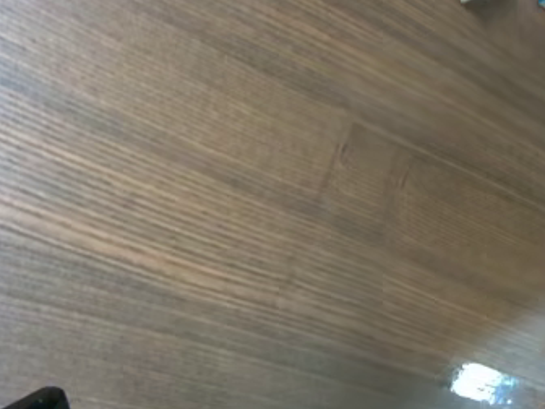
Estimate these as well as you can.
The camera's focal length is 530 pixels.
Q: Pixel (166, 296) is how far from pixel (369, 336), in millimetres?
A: 99 mm
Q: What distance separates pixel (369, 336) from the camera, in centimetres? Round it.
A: 25 cm
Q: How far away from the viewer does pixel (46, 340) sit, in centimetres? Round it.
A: 21 cm
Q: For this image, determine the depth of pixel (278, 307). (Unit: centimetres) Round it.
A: 24 cm
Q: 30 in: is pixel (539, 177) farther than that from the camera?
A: no
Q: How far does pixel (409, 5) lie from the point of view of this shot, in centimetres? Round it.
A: 26 cm
